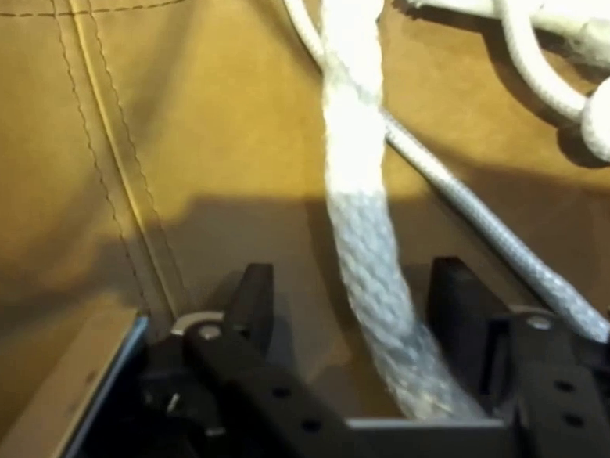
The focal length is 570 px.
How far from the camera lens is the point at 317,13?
18.1 cm

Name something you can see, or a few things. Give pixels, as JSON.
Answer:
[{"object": "thick white rope", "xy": [355, 158]}, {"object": "thin cord", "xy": [474, 208]}]

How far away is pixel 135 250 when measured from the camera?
0.174 metres

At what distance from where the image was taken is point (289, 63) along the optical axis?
0.181 meters

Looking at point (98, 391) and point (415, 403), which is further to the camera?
point (415, 403)

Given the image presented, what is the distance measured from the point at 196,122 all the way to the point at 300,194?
0.132 feet

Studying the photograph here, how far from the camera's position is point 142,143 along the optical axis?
0.178 m

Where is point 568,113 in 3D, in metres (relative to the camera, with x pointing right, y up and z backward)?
(0.073, 0.032, -0.168)

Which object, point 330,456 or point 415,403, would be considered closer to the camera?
point 330,456

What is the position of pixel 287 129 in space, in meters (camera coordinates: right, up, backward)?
(-0.006, 0.031, -0.179)

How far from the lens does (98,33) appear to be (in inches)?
7.14

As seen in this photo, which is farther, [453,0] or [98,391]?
[453,0]

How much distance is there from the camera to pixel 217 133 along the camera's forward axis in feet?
0.588

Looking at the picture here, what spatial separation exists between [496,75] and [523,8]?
0.065ft

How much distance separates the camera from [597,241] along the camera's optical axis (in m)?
0.173

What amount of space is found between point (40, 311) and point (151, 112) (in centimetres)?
7.1

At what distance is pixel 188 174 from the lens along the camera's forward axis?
17.7 centimetres

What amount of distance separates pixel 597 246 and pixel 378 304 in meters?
0.067
